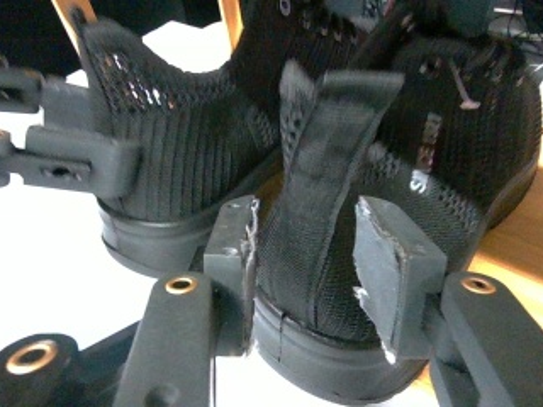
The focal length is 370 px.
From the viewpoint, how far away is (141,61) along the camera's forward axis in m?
0.146

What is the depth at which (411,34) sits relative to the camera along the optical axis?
164 mm

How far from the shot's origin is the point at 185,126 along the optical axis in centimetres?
16.1

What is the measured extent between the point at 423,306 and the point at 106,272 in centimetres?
19.5

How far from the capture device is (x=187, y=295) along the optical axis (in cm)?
6.5

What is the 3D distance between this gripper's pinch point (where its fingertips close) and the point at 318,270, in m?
0.017

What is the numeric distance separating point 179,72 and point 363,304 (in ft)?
0.396

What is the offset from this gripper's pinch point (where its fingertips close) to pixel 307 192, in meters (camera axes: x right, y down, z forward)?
(0.001, -0.010, -0.004)

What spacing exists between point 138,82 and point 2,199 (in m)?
0.202

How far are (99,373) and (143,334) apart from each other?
0.013m

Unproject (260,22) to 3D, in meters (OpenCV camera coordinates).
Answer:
(-0.006, -0.091, 0.184)

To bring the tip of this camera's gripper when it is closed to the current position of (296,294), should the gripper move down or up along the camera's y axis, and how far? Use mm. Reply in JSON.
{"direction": "down", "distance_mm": 24}

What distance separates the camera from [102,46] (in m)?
0.138

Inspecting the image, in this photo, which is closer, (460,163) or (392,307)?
(392,307)

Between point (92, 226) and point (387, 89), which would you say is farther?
point (92, 226)

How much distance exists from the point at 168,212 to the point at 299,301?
0.252 ft

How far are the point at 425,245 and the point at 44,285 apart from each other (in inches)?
8.69

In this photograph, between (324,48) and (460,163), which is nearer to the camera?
(460,163)

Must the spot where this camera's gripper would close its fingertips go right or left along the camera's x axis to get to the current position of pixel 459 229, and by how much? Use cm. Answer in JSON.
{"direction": "right", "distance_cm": 6.1}

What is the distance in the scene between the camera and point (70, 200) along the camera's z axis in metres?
0.266

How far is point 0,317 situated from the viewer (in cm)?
20.5

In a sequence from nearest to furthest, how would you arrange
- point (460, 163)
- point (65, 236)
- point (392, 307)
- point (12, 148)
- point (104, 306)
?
point (392, 307), point (12, 148), point (460, 163), point (104, 306), point (65, 236)

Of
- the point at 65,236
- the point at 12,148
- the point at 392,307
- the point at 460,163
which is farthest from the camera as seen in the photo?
the point at 65,236

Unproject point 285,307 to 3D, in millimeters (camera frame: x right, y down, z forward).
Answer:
(5, 37, 130)

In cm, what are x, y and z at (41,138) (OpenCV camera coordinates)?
(-7.8, -2.2, 12.6)

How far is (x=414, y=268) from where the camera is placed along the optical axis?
7.1 cm

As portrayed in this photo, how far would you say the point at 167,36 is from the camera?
1.504 feet
